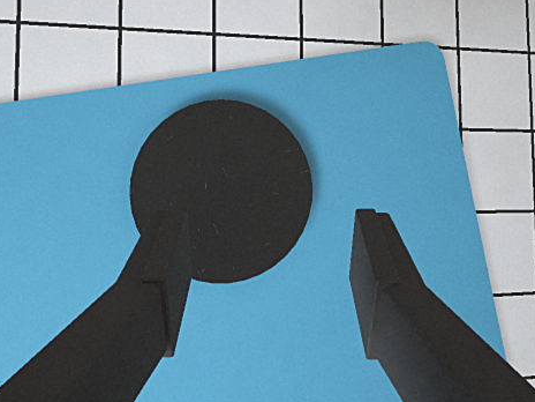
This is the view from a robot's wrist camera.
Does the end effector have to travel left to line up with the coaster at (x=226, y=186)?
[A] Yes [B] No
A

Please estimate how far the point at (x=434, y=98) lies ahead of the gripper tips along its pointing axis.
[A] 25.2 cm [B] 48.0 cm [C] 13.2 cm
C

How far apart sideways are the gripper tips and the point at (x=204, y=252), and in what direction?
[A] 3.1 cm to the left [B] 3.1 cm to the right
A

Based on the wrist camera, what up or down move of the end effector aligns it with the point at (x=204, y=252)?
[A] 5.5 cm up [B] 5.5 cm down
B

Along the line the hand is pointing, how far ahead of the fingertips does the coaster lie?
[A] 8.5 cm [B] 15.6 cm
A

